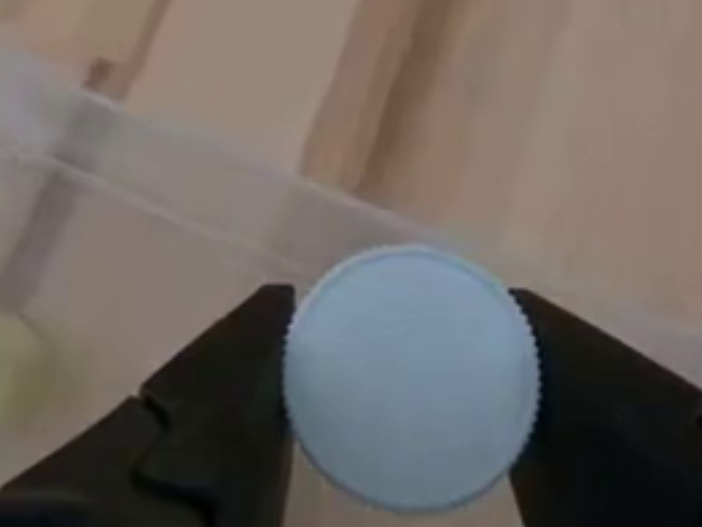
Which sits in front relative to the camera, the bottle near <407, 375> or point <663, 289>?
bottle near <407, 375>
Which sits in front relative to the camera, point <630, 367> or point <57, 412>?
point <630, 367>
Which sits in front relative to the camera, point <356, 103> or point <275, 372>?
point <275, 372>
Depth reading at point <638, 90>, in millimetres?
193
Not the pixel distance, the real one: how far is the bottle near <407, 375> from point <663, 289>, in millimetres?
112
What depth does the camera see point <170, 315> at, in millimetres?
188
